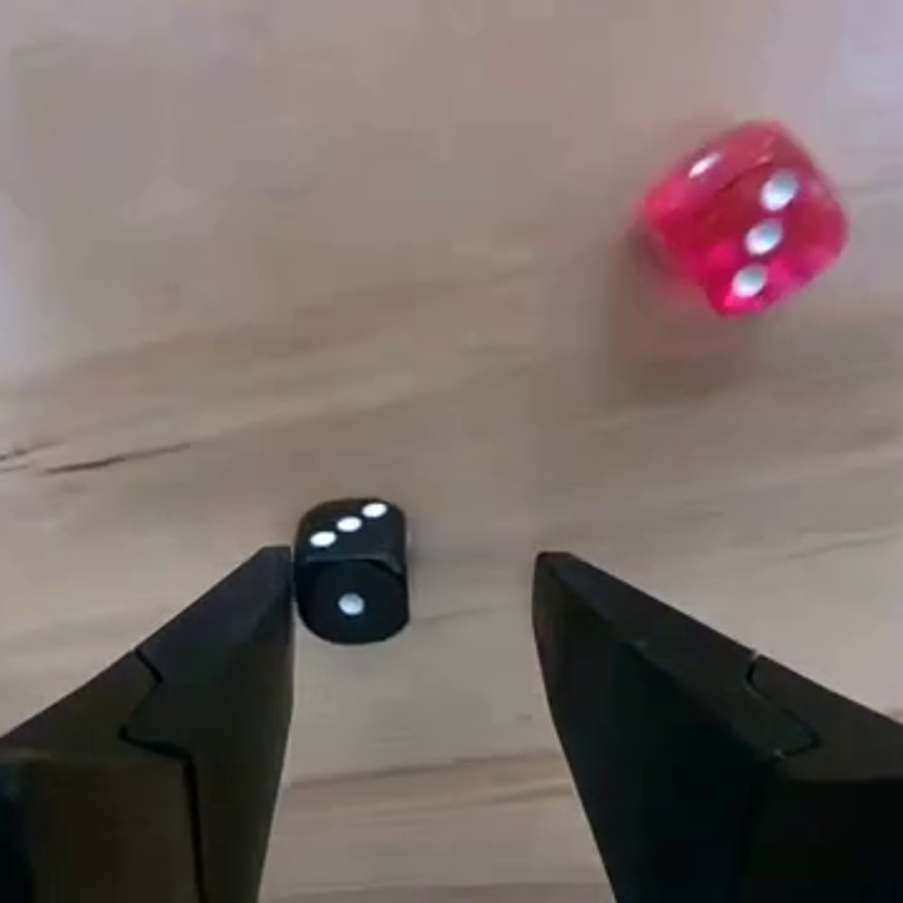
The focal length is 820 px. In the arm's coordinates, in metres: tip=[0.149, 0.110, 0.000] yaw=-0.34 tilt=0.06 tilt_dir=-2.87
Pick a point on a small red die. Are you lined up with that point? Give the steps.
Small red die: pixel (746, 227)
Spot straight below the gripper: (411, 599)
Gap right in the picture ≈ 0.029 m
Gap up in the picture ≈ 0.050 m
Picture right, in the arm's axes = (cos(yaw), sin(yaw)) = (cos(-0.34), sin(-0.34)) = (0.943, -0.333)
Picture up, in the arm's axes = (-sin(yaw), cos(yaw)) = (0.333, 0.943)
Move = gap right × picture right + gap up × picture up = 0.029 × (0.943, -0.333) + 0.050 × (0.333, 0.943) = (0.044, 0.037) m
Goal = tip + move = (0.149, 0.110) + (0.044, 0.037) = (0.193, 0.147) m
Distance to move = √(0.044² + 0.037²) = 0.057 m
Lined up (within 0.02 m)? 0.057 ≥ 0.02, so no
